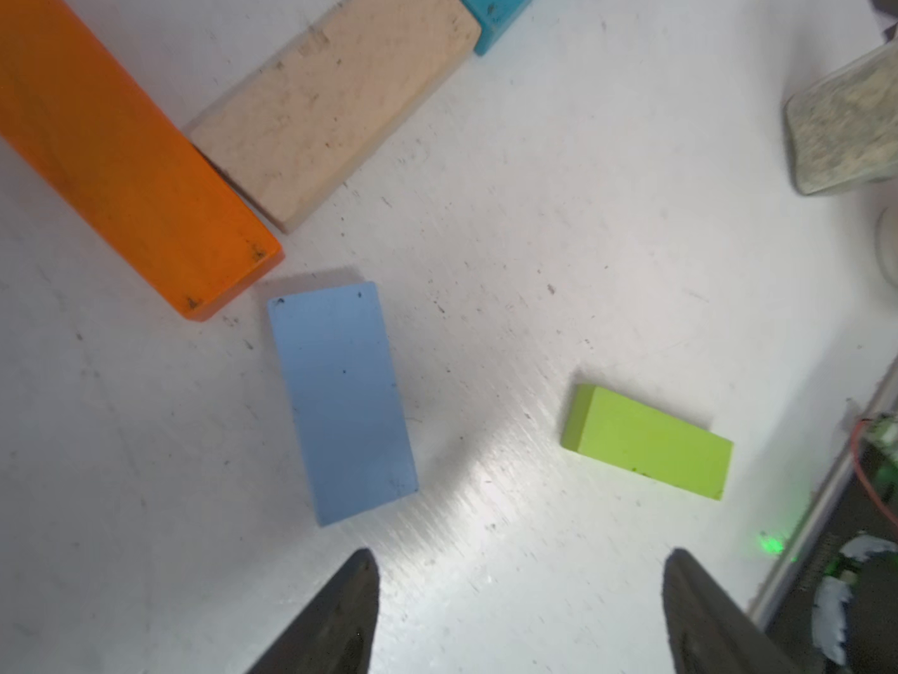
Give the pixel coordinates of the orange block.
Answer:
(68,110)
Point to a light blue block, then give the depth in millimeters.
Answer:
(342,404), 121 millimetres
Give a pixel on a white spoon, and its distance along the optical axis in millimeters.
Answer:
This photo doesn't show any white spoon.
